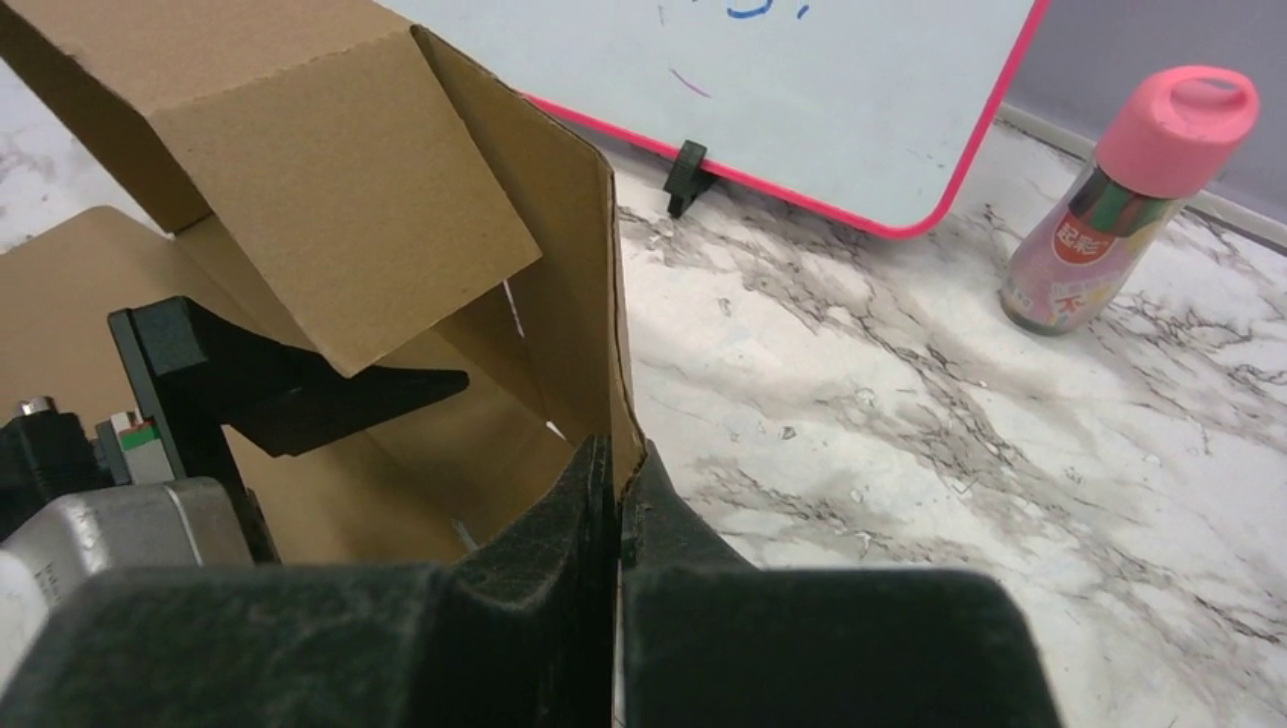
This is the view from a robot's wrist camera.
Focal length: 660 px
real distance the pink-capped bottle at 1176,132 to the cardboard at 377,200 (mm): 281
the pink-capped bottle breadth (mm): 40
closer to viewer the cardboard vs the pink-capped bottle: cardboard
